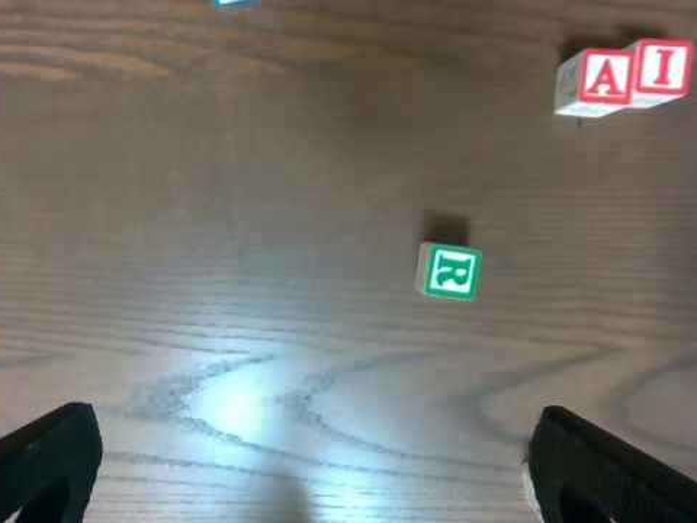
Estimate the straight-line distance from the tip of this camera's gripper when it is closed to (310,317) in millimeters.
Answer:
215

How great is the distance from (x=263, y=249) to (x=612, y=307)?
0.229m

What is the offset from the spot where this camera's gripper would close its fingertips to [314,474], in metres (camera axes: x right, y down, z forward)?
(-0.015, 0.111, 0.224)

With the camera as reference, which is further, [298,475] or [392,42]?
[298,475]

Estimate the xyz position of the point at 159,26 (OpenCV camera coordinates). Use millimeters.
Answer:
(-120, -148, 288)

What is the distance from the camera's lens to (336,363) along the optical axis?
313mm

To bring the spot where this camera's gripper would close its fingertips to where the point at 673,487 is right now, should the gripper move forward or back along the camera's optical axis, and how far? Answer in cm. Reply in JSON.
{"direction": "back", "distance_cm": 2.9}

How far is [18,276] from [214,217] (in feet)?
0.458

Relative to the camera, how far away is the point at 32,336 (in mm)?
301

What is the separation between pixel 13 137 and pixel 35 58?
0.052 meters

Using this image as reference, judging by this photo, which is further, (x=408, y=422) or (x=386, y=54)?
(x=408, y=422)

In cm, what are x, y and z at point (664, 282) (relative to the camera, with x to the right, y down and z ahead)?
(20.2, 1.4, 31.8)

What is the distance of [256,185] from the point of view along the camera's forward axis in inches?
11.80

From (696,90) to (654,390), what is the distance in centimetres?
19.2

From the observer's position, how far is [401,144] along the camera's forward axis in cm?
30.2

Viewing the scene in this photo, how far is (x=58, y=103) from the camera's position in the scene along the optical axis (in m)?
0.289

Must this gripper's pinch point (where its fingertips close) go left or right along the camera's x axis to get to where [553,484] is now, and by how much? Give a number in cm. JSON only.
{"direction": "right", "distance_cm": 4.6}

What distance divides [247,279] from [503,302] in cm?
16.7

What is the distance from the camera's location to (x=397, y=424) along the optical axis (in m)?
0.318

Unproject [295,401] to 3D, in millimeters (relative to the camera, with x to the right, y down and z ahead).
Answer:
(-36, 94, 314)

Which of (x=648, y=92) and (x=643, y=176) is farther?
(x=643, y=176)

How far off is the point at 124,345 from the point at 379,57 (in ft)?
0.820

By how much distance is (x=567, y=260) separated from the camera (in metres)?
0.314

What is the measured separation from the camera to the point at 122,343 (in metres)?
0.305

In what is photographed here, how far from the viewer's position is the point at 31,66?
286mm
